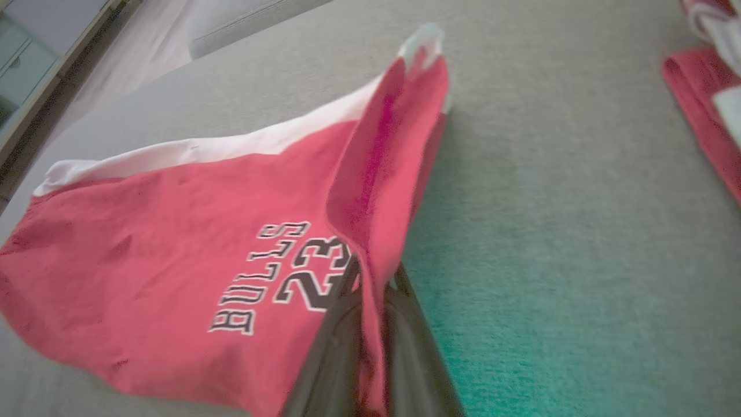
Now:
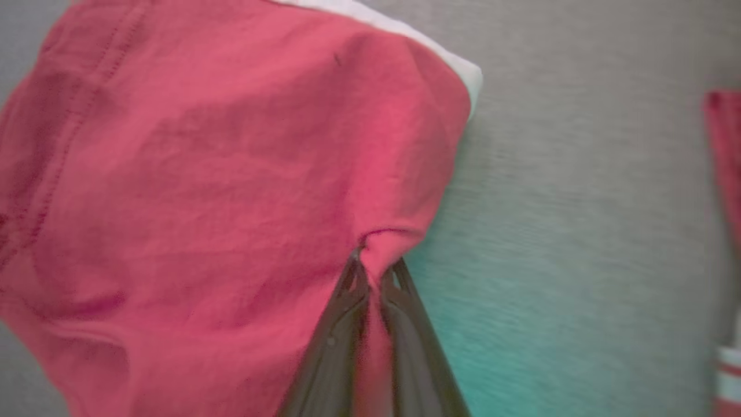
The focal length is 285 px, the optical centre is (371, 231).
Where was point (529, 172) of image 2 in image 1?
[487, 202]
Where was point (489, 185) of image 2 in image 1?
[451, 227]
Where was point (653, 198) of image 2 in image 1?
[627, 187]
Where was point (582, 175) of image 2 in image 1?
[542, 188]
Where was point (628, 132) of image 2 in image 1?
[580, 126]
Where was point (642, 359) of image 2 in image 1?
[662, 370]
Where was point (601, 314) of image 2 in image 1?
[601, 331]
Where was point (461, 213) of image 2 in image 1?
[431, 262]
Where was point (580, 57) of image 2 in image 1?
[512, 66]
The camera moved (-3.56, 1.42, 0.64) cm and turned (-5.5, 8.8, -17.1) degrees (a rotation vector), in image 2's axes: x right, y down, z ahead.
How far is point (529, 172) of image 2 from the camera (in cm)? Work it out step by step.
In image 1: (487, 202)
Lens distortion: small
With the camera's turn undone = (487, 202) rotated by (5.5, -8.8, 17.1) degrees = (447, 204)
Shift in x = 447 − 529 = -82 px
Pixels from centre = 447 − 371 = 76 px
Depth = (focal length × move right − pixels from centre × move ahead) / shift = (285 × (-3.56) − 76 × 0.64) / (-82) = (-1014.6 − 48.64) / (-82) = -1063.24 / (-82) = 13.0 cm
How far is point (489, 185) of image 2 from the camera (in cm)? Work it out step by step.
In image 1: (451, 227)
Lens distortion: small
With the camera's turn undone = (451, 227) rotated by (5.5, -8.8, 17.1) degrees = (408, 217)
Shift in x = 408 − 489 = -81 px
Pixels from centre = 408 − 371 = 37 px
Depth = (focal length × move right − pixels from centre × move ahead) / shift = (285 × (-3.56) − 37 × 0.64) / (-81) = (-1014.6 − 23.68) / (-81) = -1038.28 / (-81) = 12.8 cm
